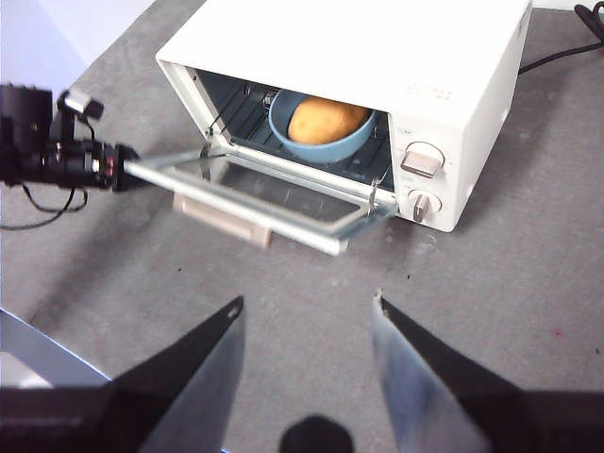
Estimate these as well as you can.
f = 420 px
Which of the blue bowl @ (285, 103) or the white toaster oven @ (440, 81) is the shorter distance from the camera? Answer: The nearer one is the white toaster oven.
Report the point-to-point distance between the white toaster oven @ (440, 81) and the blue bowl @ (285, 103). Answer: About 18.3 cm apart.
